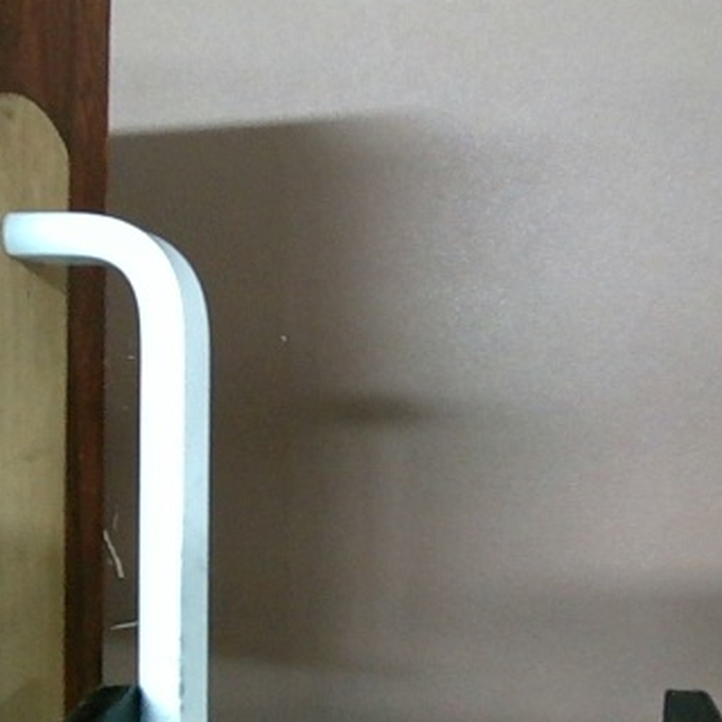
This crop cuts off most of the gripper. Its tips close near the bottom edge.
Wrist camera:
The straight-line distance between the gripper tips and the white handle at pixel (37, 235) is 0.109 meters.
